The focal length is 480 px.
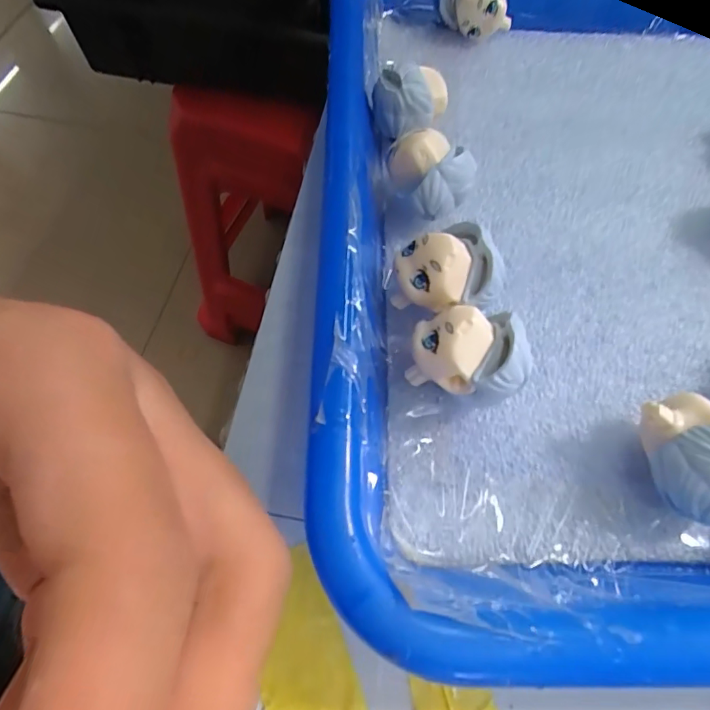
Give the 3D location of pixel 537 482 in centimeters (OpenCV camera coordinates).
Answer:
(4.4, 3.1, 11.9)

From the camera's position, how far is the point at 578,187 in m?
0.15

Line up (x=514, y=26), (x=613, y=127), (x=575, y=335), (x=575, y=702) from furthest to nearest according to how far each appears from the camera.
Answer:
(x=514, y=26)
(x=613, y=127)
(x=575, y=335)
(x=575, y=702)

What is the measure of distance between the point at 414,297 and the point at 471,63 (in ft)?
0.39

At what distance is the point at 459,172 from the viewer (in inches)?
5.17

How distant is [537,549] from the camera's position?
11.4 centimetres

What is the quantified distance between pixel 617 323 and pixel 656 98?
0.11 metres

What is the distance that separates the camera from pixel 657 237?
151 millimetres

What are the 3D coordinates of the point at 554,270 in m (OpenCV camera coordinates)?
(0.059, -0.025, 0.142)

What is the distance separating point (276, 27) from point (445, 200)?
44.7cm

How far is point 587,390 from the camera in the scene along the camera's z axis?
0.424 feet

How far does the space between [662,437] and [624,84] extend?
151mm

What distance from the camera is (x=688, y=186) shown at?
0.16 metres

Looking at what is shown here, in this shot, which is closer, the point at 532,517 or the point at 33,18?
the point at 532,517

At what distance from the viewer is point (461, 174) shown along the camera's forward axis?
132mm

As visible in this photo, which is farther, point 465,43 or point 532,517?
point 465,43

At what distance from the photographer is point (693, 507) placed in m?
0.11

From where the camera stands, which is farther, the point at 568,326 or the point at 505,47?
the point at 505,47

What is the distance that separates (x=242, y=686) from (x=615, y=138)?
7.50 inches

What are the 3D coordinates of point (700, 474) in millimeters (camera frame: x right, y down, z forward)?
(72, 25, 103)

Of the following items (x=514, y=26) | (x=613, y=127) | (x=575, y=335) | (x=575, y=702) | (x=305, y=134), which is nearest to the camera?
(x=575, y=702)

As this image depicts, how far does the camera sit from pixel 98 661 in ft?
0.17

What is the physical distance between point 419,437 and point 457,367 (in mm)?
22
